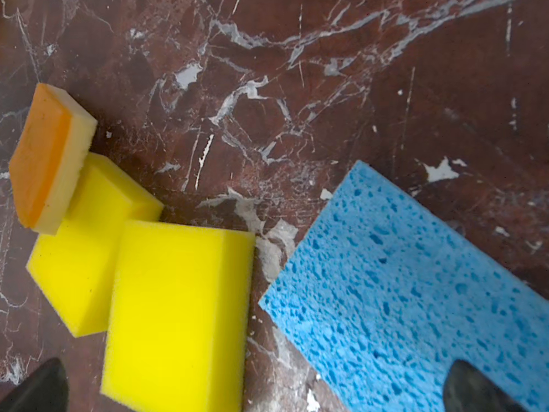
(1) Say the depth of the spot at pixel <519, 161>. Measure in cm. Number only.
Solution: 14.9
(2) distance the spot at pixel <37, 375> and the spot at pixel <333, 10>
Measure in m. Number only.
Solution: 0.186
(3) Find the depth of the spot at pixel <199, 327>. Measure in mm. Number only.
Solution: 176
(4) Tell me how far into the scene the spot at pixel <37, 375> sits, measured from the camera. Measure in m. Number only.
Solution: 0.086
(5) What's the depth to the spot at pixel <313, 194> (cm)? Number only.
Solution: 18.7
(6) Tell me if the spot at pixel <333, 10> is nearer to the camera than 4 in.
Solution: No.
